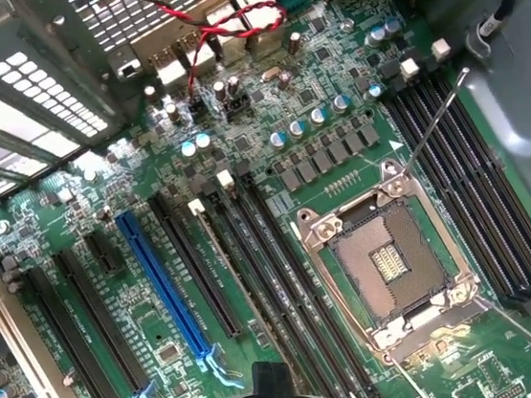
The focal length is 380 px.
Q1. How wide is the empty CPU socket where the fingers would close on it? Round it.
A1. 5 cm

